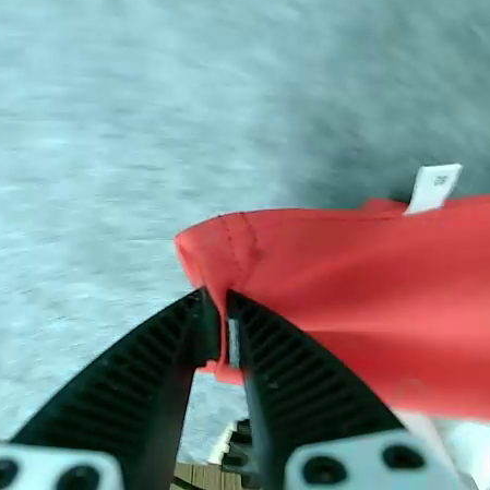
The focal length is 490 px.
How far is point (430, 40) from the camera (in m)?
0.165
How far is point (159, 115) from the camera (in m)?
0.172
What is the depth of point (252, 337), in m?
0.112
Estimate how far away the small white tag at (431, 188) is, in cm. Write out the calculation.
Real size ≈ 1.4 cm
Endpoints: (414, 184), (449, 194)
Size in pixels = sqrt((449 - 414)^2 + (194 - 184)^2) = 36 px
Depth = focal length * real size / size in pixels = 490 * 1.4 / 36 = 19.1 cm
